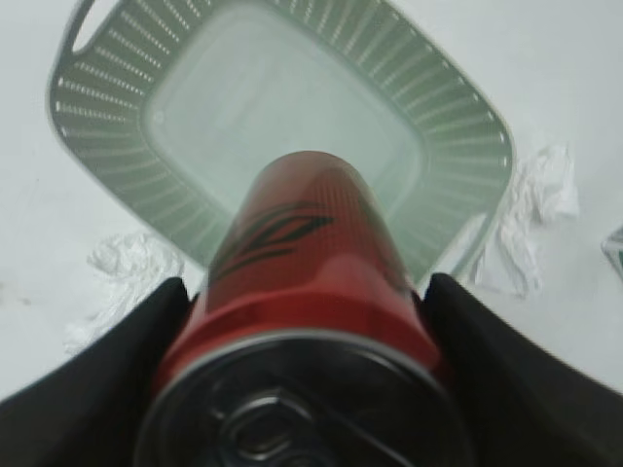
Is point (128,262) less than 200 millimeters from the camera? Return a boolean.
False

Find out if point (286,111) is farther than 200 millimeters from the camera
Return a boolean.
True

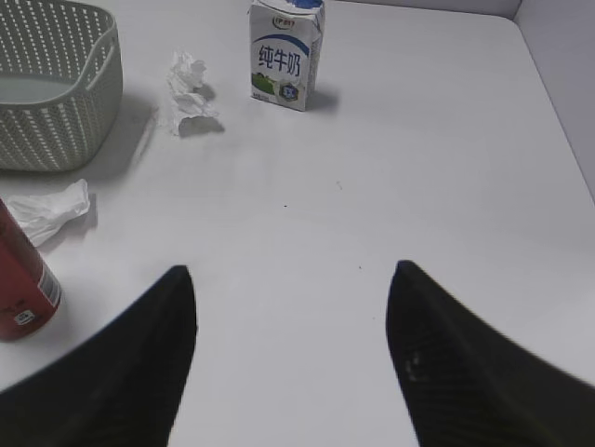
Is point (35,271) less than 600 millimeters from the camera? Return a boolean.
True

Find out if point (177,130) is farther than 300 millimeters from the camera
Return a boolean.
True

